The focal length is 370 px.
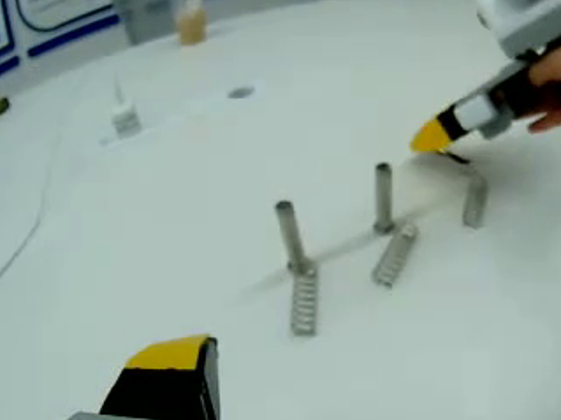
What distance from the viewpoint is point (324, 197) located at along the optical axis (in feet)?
1.06

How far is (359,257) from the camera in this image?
0.27m

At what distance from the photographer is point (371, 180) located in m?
0.33

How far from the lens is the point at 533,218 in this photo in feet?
0.82

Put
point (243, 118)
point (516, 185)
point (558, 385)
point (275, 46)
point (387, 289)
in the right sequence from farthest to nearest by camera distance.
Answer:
point (275, 46) → point (243, 118) → point (516, 185) → point (387, 289) → point (558, 385)

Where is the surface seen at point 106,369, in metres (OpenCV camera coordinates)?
(-0.130, 0.112, 0.227)

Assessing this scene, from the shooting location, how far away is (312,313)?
23.4 cm

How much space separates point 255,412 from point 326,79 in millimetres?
452

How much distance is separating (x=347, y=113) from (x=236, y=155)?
5.62 inches

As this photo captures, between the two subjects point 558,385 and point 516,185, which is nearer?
point 558,385

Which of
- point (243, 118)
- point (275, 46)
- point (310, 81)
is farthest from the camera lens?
point (275, 46)

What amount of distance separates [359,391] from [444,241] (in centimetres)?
13.1

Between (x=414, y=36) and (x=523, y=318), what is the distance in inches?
24.81

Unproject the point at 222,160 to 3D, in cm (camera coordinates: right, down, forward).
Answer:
(-6.3, -5.0, 39.4)

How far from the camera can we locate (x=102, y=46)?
6.127 feet

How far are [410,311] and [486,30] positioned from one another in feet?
2.37

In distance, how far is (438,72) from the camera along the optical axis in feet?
1.61

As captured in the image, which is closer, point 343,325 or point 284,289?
point 343,325

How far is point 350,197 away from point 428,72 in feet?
1.01

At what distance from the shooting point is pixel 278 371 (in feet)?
0.69

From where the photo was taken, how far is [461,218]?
10.67 inches

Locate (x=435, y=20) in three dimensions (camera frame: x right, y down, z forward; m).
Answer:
(0.348, -0.451, 0.742)

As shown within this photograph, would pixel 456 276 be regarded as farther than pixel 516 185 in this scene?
No
